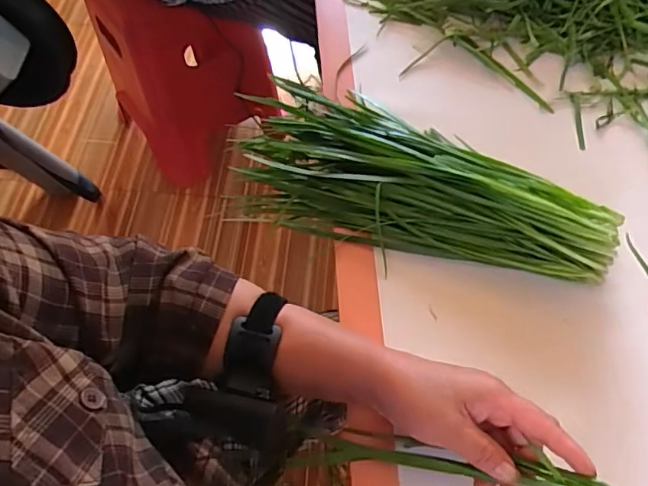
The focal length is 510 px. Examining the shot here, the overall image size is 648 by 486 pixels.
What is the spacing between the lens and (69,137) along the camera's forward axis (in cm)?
139.3

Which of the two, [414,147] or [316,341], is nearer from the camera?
[316,341]

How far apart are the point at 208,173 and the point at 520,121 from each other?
910 millimetres

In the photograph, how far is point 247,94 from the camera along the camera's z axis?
3.638 feet

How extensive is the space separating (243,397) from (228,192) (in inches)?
38.46

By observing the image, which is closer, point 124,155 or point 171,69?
point 171,69

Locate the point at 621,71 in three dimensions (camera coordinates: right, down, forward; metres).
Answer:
(0.316, -0.182, 0.542)

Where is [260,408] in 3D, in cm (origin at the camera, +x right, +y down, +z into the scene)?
(-4.4, 11.6, 35.8)

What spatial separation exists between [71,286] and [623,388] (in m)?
0.405

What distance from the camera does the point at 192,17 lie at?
1.022 m

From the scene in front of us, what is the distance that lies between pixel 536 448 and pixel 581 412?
8.7 centimetres

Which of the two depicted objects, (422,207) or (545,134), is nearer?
(422,207)

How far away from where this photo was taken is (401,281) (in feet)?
1.420

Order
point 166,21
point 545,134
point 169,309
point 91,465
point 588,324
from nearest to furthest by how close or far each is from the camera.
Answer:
point 91,465 < point 169,309 < point 588,324 < point 545,134 < point 166,21

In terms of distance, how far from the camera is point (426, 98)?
20.85 inches

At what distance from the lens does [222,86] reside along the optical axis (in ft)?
3.663

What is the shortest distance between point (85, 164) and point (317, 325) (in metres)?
1.199

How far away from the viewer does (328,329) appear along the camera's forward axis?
36.5 cm

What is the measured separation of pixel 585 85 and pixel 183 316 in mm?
463

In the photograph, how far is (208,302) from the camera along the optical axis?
36.1cm

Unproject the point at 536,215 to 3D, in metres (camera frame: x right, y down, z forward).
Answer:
(0.171, -0.022, 0.410)

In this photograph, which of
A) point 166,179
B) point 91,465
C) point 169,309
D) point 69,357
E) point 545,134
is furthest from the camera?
point 166,179

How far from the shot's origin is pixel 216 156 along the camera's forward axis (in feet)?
4.070
